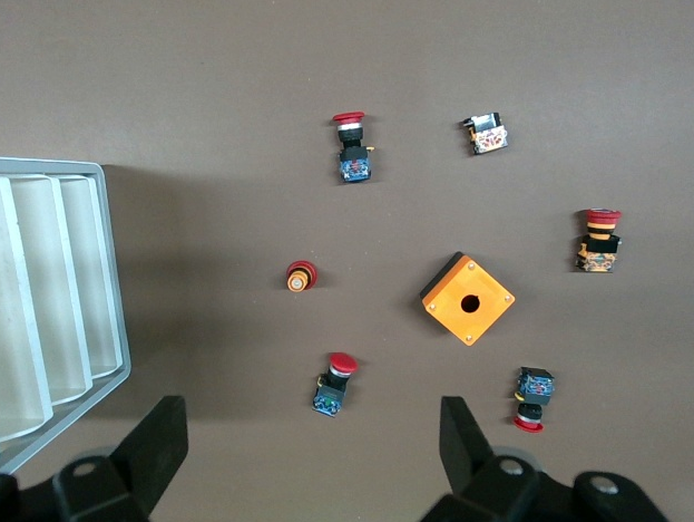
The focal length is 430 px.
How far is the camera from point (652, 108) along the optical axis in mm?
502

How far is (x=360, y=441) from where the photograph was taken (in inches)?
23.57

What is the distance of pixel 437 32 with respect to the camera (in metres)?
0.495

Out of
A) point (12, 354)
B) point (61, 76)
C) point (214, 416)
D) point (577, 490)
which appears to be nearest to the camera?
point (577, 490)

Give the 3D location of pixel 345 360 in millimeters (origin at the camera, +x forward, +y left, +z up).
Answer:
(563, 1, -130)

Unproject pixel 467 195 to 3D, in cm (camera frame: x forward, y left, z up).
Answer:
(52.9, -14.8, 8.0)

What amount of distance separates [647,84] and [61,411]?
29.76 inches

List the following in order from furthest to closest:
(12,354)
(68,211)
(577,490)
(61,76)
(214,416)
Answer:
(214,416), (61,76), (68,211), (12,354), (577,490)

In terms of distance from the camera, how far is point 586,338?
558 millimetres

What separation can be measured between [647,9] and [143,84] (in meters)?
0.589

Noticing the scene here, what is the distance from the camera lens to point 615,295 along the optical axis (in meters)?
0.545

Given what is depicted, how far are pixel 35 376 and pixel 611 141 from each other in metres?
0.683

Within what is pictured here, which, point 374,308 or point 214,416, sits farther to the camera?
point 214,416

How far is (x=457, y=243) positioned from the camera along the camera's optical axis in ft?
1.773

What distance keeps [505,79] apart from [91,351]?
1.955 feet

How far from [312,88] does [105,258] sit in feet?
1.086

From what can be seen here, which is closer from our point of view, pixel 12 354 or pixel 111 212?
pixel 12 354

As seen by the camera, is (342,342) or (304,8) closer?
(304,8)

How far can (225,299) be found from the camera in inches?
22.31

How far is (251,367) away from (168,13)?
44.7 cm

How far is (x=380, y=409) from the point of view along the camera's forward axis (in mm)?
588

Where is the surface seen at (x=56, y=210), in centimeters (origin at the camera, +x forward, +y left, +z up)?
(45.8, 30.9, 5.4)

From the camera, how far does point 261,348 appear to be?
578mm
